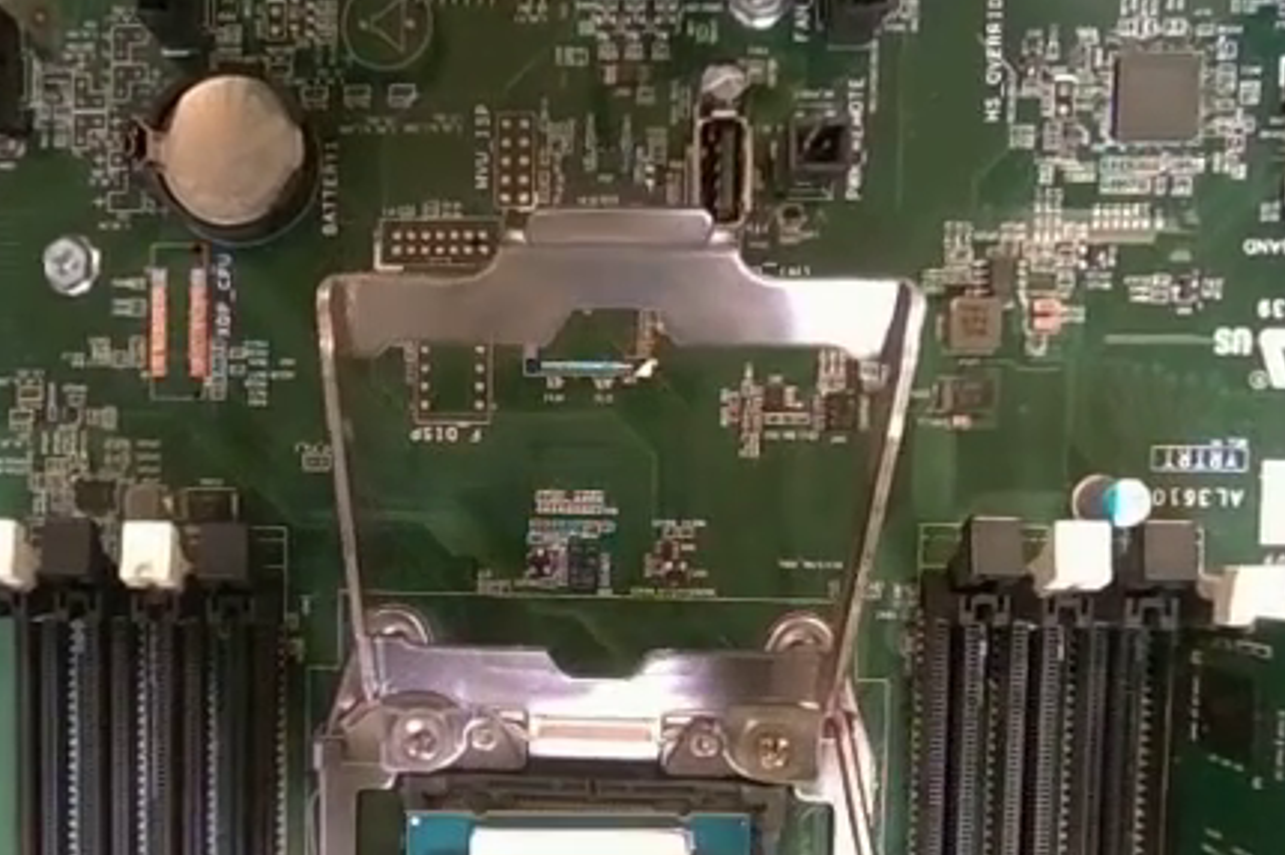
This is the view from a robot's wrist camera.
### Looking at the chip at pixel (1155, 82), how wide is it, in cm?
1 centimetre

